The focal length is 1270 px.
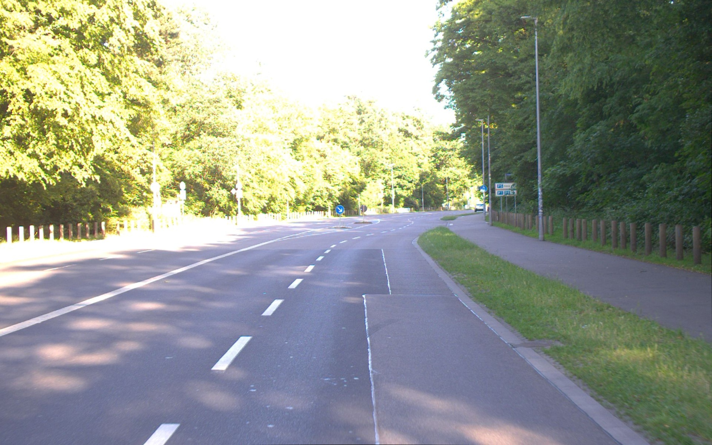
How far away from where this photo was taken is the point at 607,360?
1261cm

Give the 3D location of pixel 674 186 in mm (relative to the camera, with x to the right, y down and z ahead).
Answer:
(9183, -891, 36385)

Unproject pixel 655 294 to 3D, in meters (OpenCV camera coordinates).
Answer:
(5.02, 1.27, 21.13)

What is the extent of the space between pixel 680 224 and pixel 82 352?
25377 millimetres

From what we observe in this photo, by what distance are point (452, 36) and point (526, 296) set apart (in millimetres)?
48456

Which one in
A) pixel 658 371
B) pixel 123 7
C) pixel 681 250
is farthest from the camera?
pixel 123 7

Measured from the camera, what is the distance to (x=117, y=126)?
50698 millimetres

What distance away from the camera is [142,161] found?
244ft

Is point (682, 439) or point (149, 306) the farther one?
point (149, 306)

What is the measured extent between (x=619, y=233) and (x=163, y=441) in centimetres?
3593

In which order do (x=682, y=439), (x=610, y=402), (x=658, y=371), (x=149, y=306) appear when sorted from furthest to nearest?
(x=149, y=306)
(x=658, y=371)
(x=610, y=402)
(x=682, y=439)

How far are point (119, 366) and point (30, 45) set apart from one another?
37.0 metres

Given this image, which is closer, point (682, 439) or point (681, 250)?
point (682, 439)

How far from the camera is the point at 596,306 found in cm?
1886

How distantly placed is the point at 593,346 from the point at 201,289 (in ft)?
36.7

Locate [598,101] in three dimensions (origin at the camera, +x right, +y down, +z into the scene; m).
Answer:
(9.10, -4.32, 47.27)

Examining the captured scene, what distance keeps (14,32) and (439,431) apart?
4175 cm

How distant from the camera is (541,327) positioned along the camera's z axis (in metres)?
16.0

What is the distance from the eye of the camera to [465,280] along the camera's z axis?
27.0 meters

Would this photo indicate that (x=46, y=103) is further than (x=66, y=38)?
No

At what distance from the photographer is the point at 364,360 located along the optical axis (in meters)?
12.8

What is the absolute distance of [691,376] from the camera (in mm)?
10760

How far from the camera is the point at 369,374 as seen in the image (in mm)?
11824
